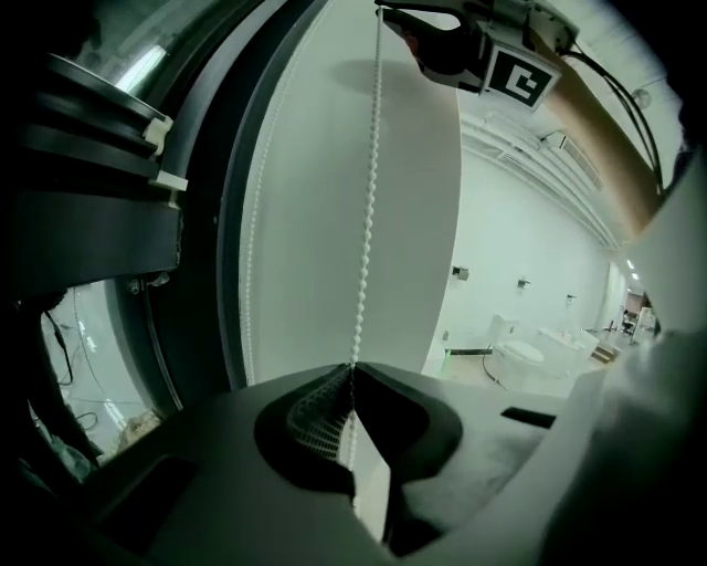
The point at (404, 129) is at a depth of 141 millimetres.
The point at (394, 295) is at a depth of 175 millimetres.
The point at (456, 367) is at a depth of 1883 millimetres.
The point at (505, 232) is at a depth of 1653 millimetres.
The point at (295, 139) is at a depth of 148 millimetres.
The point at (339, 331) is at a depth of 187 millimetres.
